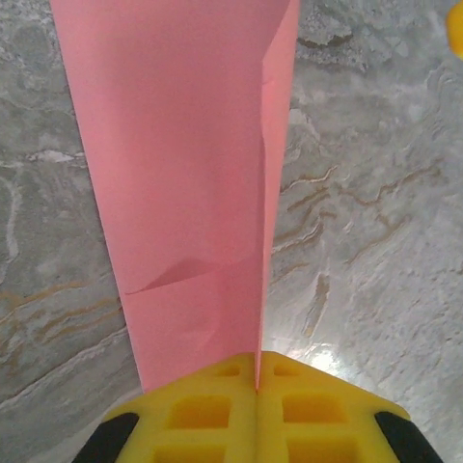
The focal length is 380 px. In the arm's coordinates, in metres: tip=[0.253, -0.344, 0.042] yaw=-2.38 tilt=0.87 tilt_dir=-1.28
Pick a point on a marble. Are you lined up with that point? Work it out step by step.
Marble: at (412, 288)
Spot straight below the gripper: (214, 369)
Gap right in the image ≈ 0.090 m
Gap up in the image ≈ 0.030 m
Image right, in the arm's axes = (cos(yaw), sin(yaw)) = (cos(-2.38), sin(-2.38)) = (-0.724, -0.690)
Image up, in the arm's axes = (-sin(yaw), cos(yaw)) = (0.690, -0.724)
Move = gap right × image right + gap up × image up = 0.090 × (-0.724, -0.690) + 0.030 × (0.690, -0.724) = (-0.044, -0.084) m
Goal = tip + move = (0.253, -0.344) + (-0.044, -0.084) = (0.209, -0.428) m
Distance to move = √((-0.044)² + (-0.084)²) = 0.095 m
Lined up (within 0.02 m)? 0.095 ≥ 0.02, so no
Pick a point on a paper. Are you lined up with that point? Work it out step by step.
Paper: at (180, 84)
Spot straight below the gripper: (214, 369)
Gap right in the image ≈ -0.018 m
Gap up in the image ≈ 0.091 m
Image right, in the arm's axes = (cos(yaw), sin(yaw)) = (cos(-2.38), sin(-2.38)) = (-0.724, -0.690)
Image up, in the arm's axes = (-sin(yaw), cos(yaw)) = (0.690, -0.724)
Move = gap right × image right + gap up × image up = -0.018 × (-0.724, -0.690) + 0.091 × (0.690, -0.724) = (0.076, -0.053) m
Goal = tip + move = (0.253, -0.344) + (0.076, -0.053) = (0.329, -0.397) m
Distance to move = √(0.076² + (-0.053)²) = 0.093 m
Lined up (within 0.02 m)? 0.093 ≥ 0.02, so no
